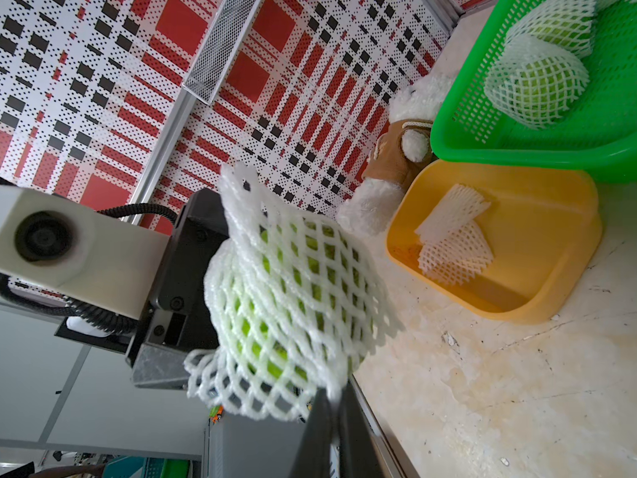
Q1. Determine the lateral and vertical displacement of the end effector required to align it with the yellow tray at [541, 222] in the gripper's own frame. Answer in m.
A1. right by 0.248 and down by 0.038

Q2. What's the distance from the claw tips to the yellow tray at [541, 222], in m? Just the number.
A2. 0.356

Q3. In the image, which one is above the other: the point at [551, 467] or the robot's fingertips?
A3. the robot's fingertips

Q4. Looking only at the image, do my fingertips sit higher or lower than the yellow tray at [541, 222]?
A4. lower

